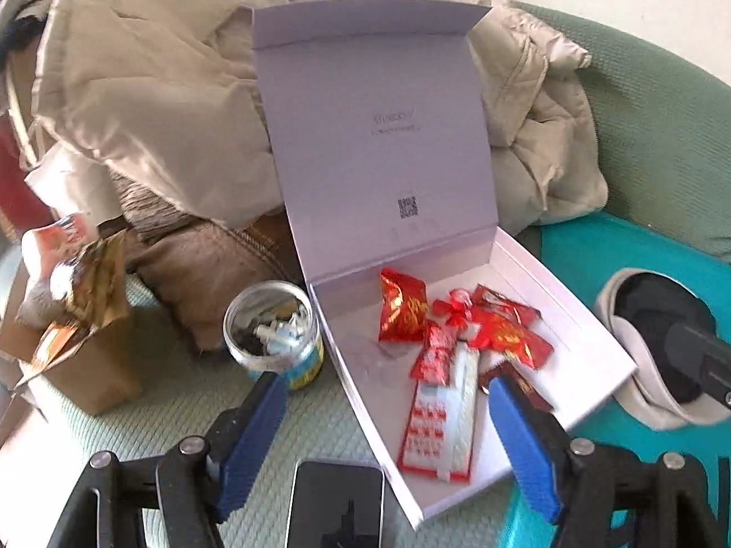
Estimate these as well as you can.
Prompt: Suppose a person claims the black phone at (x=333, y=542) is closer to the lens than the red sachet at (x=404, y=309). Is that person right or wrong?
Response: Right.

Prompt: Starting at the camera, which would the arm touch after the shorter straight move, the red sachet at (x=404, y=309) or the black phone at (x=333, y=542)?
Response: The black phone.

